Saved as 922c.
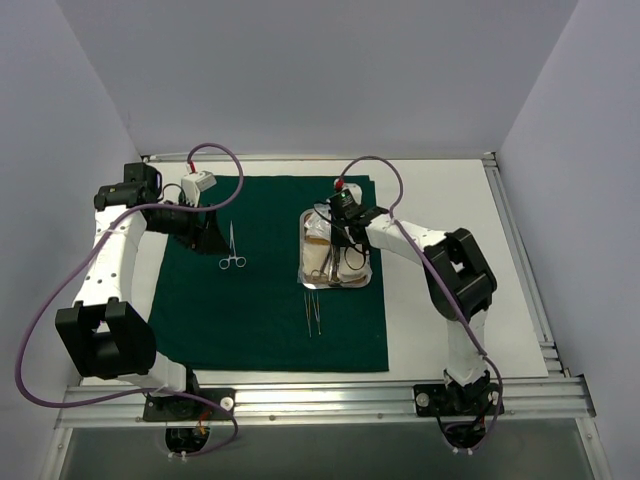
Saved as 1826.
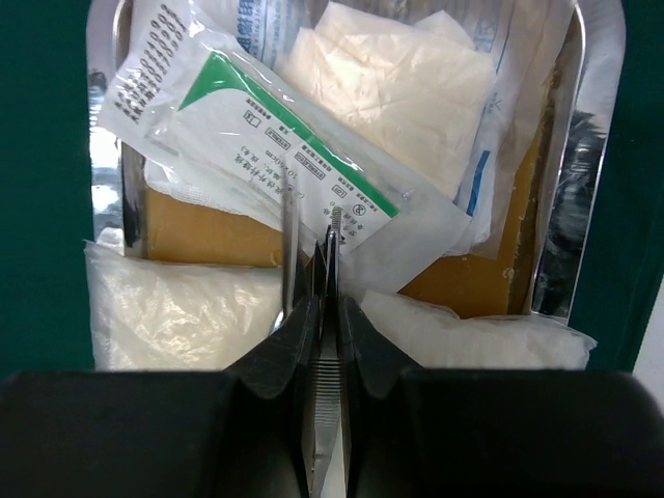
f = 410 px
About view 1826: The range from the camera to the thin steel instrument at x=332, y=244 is 15 cm.
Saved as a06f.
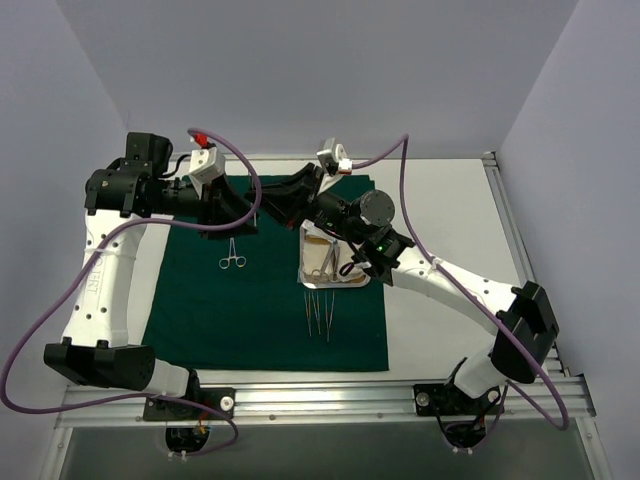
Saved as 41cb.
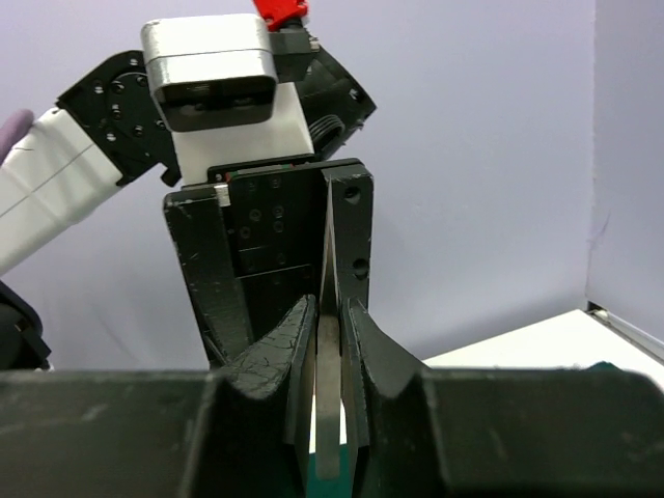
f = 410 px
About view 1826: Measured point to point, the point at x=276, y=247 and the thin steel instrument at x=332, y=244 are 3 cm apart.
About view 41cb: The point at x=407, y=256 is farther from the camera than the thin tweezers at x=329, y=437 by 56 cm.
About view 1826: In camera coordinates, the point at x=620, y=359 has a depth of 16 cm.
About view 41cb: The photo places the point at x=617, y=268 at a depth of 71 cm.
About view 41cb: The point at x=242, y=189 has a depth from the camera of 17 cm.
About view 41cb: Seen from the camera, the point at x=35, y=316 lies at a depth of 36 cm.
